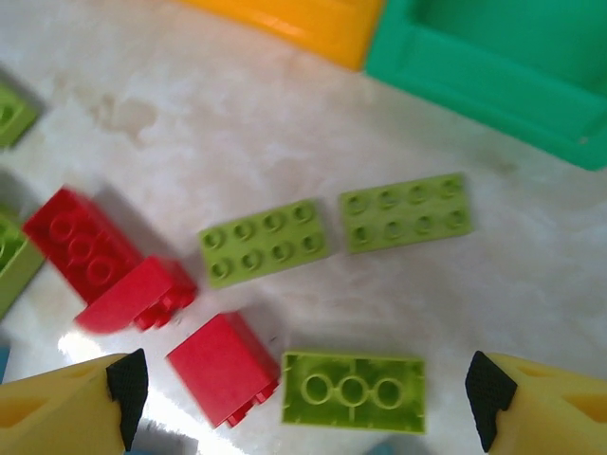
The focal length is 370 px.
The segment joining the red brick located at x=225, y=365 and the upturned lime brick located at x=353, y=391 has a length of 2.3 in.
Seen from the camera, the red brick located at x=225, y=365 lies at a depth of 6.5 in.
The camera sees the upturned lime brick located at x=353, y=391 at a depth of 6.7 in.
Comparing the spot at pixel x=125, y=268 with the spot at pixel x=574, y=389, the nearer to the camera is the spot at pixel x=574, y=389.
